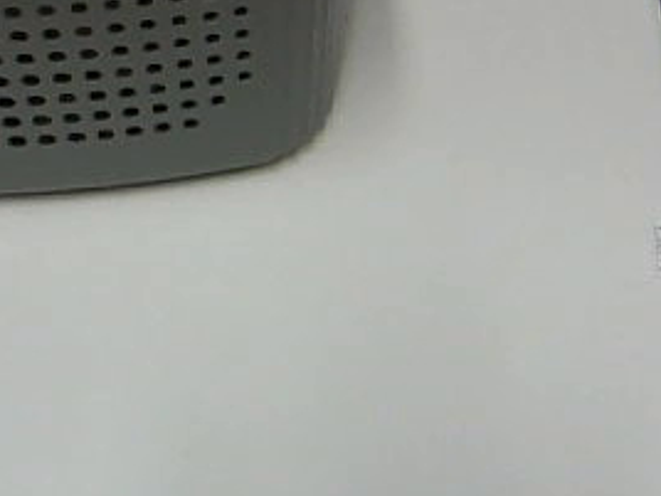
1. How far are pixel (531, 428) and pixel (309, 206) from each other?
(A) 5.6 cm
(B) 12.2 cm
B
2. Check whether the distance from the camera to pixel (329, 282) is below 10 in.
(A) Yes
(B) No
B
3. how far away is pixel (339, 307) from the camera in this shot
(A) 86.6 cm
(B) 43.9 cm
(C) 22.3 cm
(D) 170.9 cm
B
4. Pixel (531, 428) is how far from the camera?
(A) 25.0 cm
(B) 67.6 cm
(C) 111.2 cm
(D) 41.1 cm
D
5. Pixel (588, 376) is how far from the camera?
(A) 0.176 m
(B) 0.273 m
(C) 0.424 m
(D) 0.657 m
C
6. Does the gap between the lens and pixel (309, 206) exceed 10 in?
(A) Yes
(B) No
A
